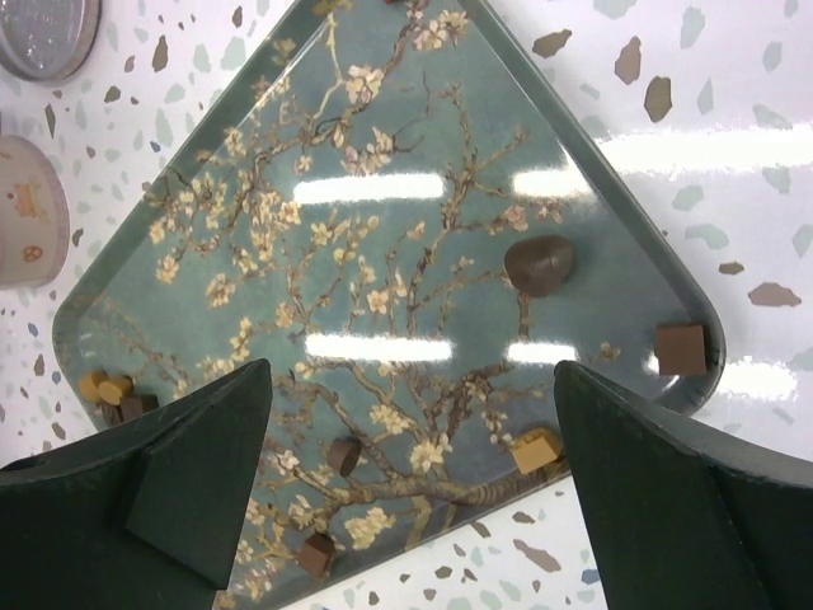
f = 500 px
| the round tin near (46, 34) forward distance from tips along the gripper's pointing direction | 0.338 metres |
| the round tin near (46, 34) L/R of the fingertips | left |
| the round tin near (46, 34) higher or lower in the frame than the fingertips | higher |
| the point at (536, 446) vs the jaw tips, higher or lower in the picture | lower |
